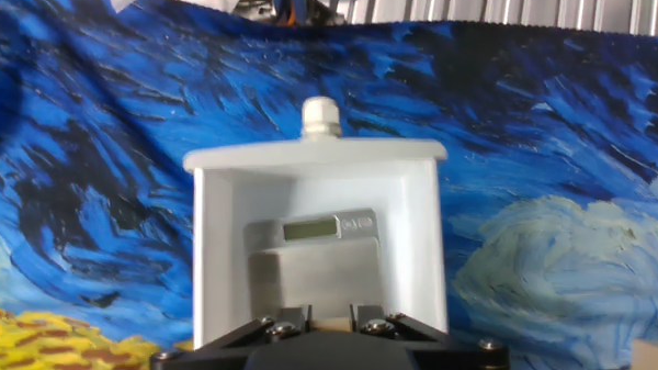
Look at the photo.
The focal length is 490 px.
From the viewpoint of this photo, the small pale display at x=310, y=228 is 38.3cm away.
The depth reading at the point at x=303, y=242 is 38.0cm.
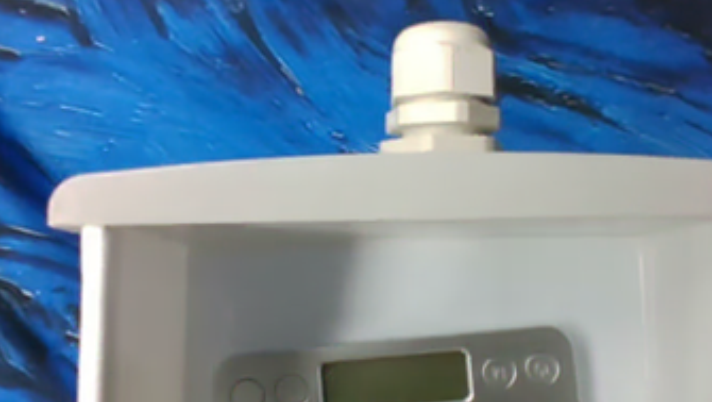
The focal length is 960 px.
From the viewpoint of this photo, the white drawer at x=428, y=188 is 20.8cm away.
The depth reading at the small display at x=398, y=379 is 27.7cm.
